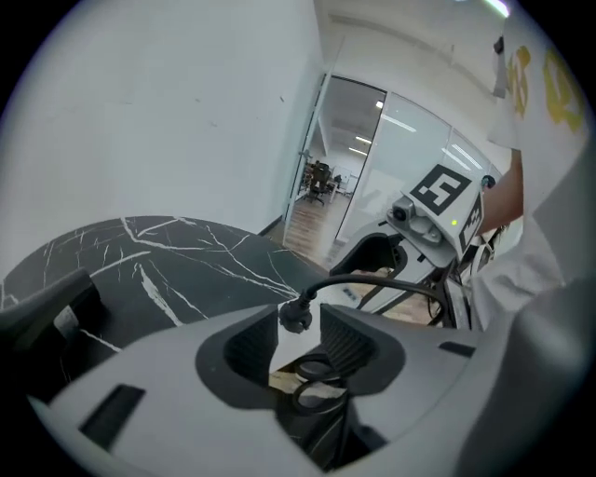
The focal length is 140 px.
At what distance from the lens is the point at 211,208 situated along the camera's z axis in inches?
26.27

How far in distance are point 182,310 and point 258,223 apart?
1.310 meters

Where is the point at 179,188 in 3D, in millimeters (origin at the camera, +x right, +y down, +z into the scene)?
(-464, -197, 433)

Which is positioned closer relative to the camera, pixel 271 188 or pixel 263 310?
pixel 263 310

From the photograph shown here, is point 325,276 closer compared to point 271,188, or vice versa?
point 325,276

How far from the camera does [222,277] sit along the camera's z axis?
0.182m

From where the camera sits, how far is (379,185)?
5.858 feet

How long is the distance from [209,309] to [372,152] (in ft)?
7.561

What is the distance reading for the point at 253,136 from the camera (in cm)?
75.4

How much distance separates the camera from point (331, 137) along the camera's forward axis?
319.3 centimetres

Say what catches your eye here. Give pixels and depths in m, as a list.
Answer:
- plug [295, 316]: 0.123 m

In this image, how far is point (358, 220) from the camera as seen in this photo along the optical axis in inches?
79.83

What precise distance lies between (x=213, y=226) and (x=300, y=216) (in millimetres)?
2382

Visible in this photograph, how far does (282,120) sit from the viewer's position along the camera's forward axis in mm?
983

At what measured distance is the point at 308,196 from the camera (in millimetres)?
3725

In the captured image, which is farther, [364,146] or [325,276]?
[364,146]

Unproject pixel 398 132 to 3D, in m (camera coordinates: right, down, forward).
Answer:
(1.406, -1.505, 1.446)

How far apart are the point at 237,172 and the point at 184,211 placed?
402 mm
